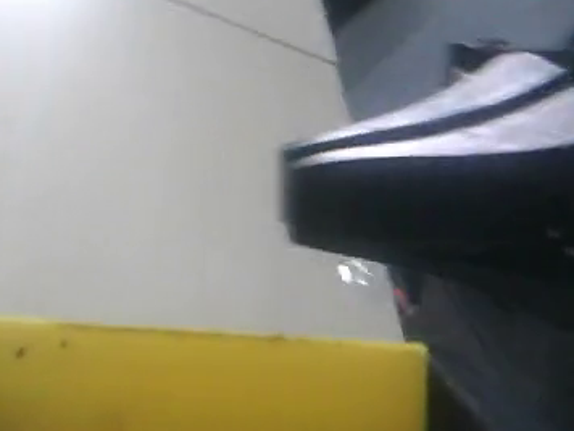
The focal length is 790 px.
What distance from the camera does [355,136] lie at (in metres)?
0.18

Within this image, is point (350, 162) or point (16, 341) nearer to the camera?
point (16, 341)

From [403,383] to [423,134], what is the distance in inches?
3.49

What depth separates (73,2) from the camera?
0.53 meters

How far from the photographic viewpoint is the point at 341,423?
106 mm

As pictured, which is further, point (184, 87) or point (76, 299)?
point (184, 87)

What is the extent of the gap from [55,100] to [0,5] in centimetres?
8.7

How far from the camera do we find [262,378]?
0.343 ft

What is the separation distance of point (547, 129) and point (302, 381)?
0.11 m

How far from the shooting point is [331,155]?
18.1 centimetres

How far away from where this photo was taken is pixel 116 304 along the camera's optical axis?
0.38 metres

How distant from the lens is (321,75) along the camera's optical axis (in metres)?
0.63

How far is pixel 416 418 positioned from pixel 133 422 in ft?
0.13

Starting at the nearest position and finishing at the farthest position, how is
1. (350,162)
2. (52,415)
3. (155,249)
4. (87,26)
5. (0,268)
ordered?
(52,415) < (350,162) < (0,268) < (155,249) < (87,26)

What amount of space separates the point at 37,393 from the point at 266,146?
0.43m

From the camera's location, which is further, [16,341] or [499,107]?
[499,107]

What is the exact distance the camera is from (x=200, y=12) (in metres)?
0.61

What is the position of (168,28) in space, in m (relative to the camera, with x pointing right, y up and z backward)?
(-0.085, 0.135, -0.567)

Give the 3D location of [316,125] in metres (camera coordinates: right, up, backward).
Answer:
(0.021, 0.065, -0.577)

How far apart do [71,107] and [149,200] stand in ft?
0.26

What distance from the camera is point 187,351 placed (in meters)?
0.11

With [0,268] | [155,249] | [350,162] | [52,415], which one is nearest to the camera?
[52,415]

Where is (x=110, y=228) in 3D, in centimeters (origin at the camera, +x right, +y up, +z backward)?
(-9.2, -0.7, -40.9)
